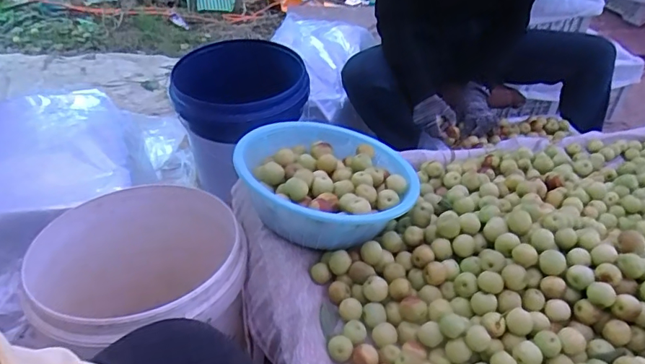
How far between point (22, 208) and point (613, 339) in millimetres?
953

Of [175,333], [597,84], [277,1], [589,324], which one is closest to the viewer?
[175,333]

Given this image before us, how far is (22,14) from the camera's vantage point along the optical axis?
208.6 cm

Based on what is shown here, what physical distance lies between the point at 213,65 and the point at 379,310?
80.0 cm

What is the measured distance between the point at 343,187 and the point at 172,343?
342 mm

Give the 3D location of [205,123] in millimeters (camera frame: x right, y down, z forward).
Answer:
(-256, -128, 1077)

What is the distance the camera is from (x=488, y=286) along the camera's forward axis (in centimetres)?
62.5

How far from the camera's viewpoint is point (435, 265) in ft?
2.125

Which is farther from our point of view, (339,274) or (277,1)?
(277,1)

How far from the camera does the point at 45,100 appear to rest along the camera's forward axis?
1.215 m

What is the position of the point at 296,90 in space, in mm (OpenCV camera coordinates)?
(-57, -202, 1082)

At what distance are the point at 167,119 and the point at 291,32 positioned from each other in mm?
496

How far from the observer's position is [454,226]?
2.238ft

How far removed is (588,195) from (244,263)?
0.587 metres

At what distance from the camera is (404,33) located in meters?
1.260

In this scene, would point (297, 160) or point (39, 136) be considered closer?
point (297, 160)

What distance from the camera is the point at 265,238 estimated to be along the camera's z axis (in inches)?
28.45

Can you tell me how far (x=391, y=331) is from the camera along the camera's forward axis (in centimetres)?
61.6

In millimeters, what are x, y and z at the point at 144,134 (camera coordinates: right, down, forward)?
(-550, -146, 1516)

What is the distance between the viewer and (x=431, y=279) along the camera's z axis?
25.31 inches

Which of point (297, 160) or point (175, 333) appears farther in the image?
point (297, 160)

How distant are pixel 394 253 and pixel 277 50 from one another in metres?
0.699

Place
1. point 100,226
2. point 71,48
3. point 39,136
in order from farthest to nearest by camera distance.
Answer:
1. point 71,48
2. point 39,136
3. point 100,226
